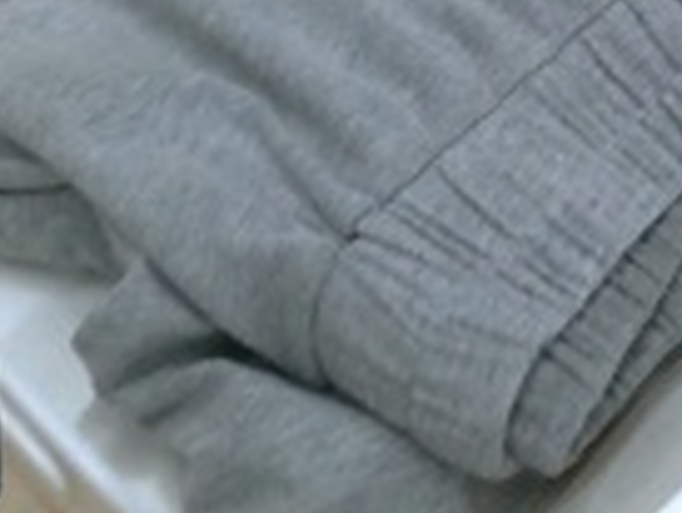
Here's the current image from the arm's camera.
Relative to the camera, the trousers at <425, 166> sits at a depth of 22.7 centimetres.
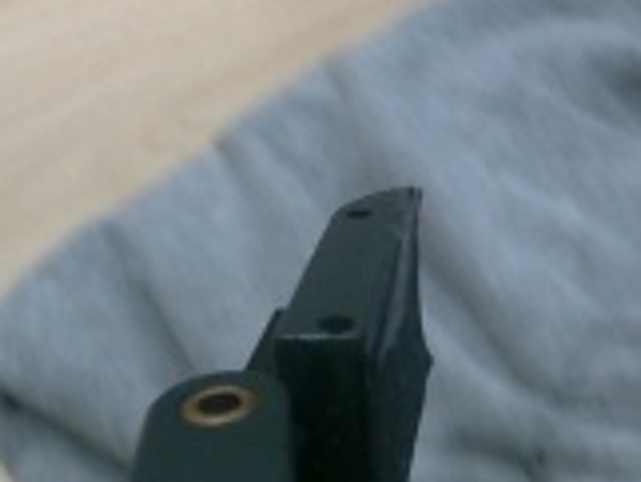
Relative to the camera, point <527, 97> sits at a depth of 24.0 centimetres.
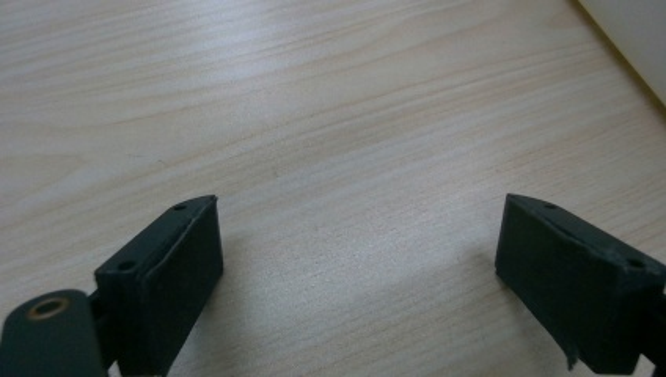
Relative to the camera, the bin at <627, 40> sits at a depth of 14.5 centimetres.
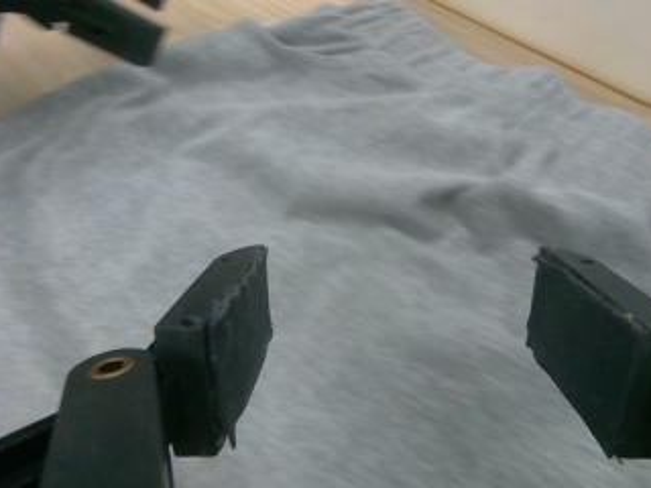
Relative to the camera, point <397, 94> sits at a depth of 25.7 centimetres.
